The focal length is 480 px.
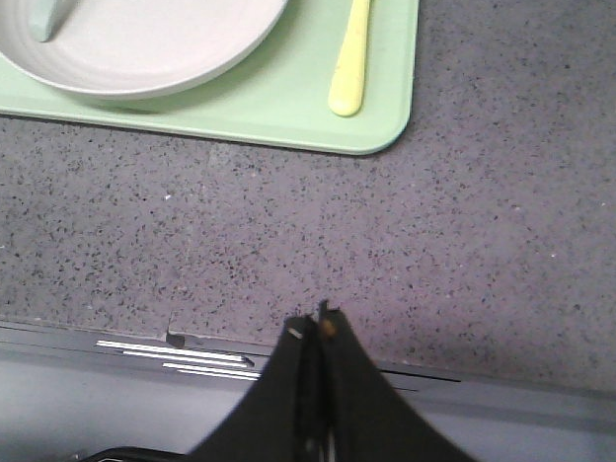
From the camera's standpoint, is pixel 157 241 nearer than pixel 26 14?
Yes

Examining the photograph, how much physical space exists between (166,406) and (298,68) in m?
0.817

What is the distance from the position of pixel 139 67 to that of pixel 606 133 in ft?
1.038

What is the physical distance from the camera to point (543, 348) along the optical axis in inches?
10.62

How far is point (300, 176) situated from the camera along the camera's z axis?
31.1cm

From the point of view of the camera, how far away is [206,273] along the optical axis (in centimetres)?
28.9

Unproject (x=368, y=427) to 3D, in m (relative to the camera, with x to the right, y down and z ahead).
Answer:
(0.009, 0.028, 0.070)

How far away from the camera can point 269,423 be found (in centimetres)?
7.2

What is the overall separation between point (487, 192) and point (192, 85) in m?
0.198

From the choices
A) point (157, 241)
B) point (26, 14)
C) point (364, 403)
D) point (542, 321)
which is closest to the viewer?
point (364, 403)

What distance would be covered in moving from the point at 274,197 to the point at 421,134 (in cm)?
10.5

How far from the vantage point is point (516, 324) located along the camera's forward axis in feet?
0.901

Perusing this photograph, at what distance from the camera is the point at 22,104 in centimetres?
32.9

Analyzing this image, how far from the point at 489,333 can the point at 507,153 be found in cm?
11.7

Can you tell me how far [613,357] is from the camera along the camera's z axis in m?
0.267

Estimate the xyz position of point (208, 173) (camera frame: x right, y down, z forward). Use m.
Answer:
(-0.064, -0.037, 0.313)

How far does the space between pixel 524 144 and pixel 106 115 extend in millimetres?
275

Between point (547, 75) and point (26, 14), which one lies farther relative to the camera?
point (26, 14)

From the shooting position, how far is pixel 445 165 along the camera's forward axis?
31.0 cm

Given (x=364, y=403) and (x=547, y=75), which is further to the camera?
(x=547, y=75)

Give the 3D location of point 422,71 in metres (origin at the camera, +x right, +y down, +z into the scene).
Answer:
(0.079, -0.111, 0.337)

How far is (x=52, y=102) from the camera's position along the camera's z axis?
33.2cm

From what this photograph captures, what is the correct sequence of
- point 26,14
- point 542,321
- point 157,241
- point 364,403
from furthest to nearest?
point 26,14, point 157,241, point 542,321, point 364,403
